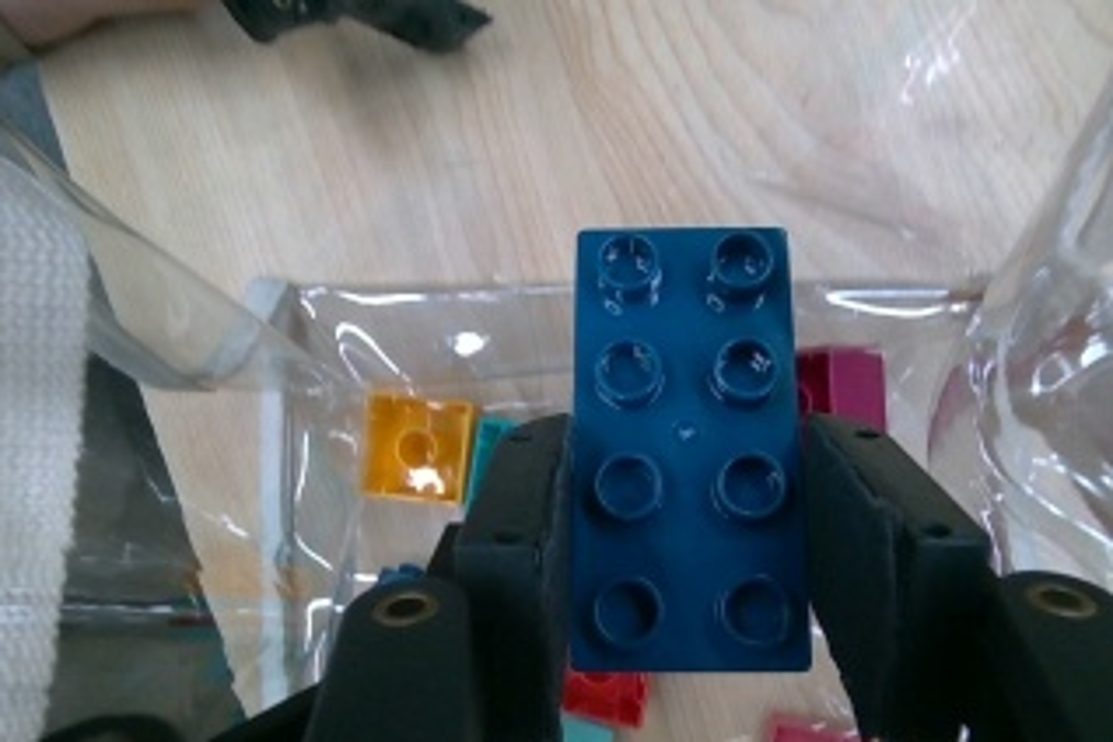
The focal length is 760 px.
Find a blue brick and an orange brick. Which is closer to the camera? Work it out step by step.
Blue brick: pixel (684, 568), depth ≈ 11.0 cm
Orange brick: pixel (421, 428), depth ≈ 23.0 cm
Depths: 11.0 < 23.0
Answer: blue brick
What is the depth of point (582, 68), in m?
0.26
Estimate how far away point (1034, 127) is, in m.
0.26
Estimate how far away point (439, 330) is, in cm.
25.7
